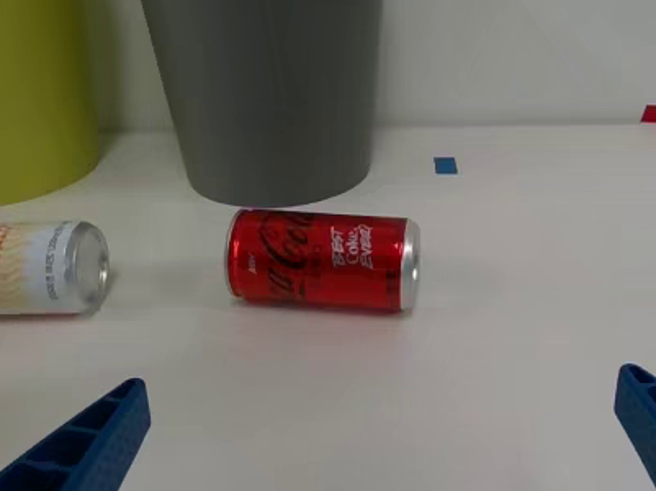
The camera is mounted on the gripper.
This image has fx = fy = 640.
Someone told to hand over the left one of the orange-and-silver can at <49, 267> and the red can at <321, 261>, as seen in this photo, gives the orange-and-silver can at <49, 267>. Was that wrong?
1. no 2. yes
1
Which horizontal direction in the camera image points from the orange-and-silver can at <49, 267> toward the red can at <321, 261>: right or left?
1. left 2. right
2
